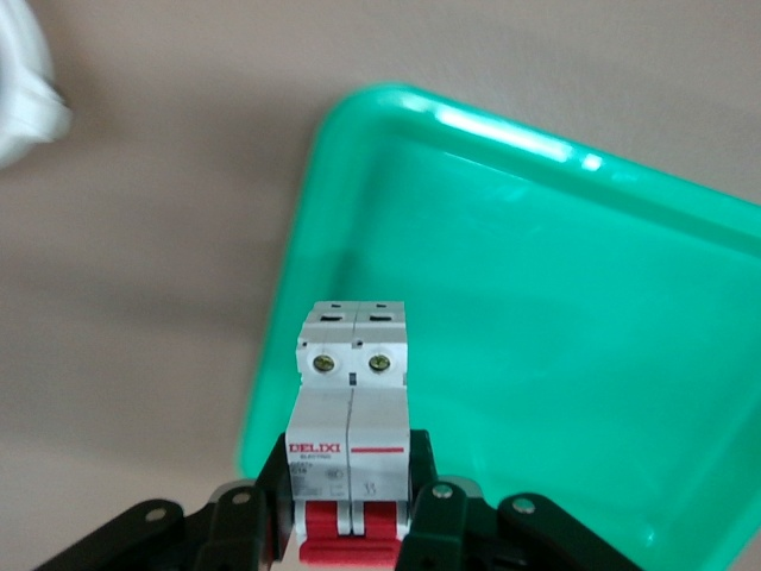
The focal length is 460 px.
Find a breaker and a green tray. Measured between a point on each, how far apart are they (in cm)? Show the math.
Breaker: at (347, 434), depth: about 13.5 cm
Green tray: at (577, 284), depth: about 27.3 cm
Difference in the image plane: about 13.4 cm
Depth difference = 27.3 - 13.5 = 13.8 cm
Distance = sqrt(difference in the image plane^2 + depth difference^2) = sqrt(13.4^2 + 13.8^2) = 19.2 cm
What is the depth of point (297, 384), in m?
0.273
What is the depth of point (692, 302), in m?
0.276
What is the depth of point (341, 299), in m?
0.279
